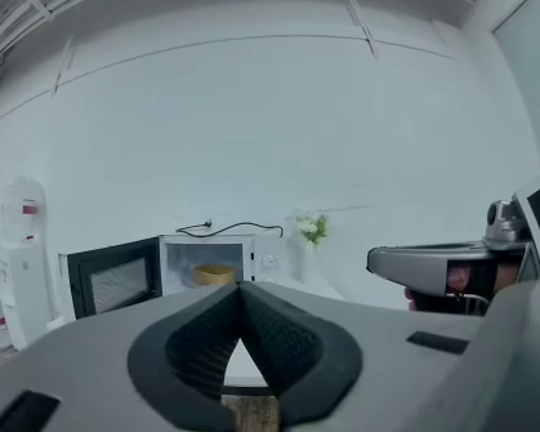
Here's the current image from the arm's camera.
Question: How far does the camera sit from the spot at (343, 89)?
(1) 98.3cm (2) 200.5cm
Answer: (1)

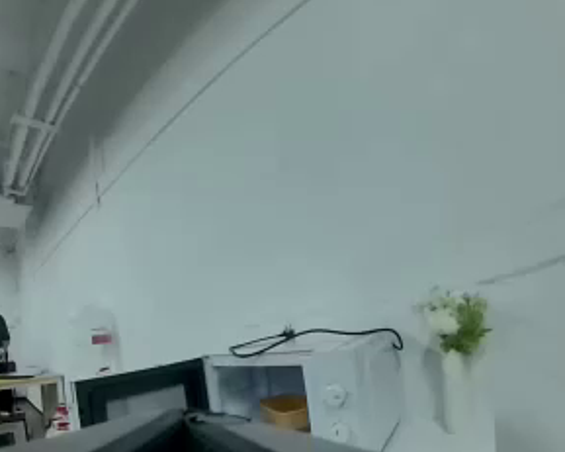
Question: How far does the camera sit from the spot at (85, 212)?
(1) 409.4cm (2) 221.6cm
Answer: (2)

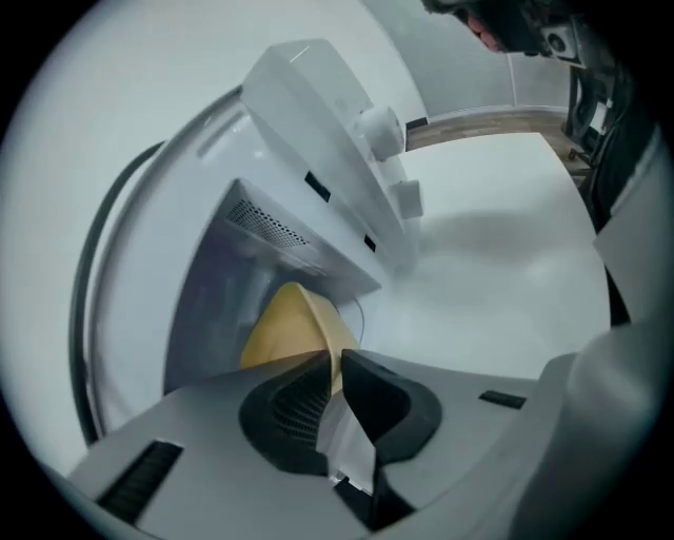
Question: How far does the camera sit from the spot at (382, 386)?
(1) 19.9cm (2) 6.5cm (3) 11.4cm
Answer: (2)

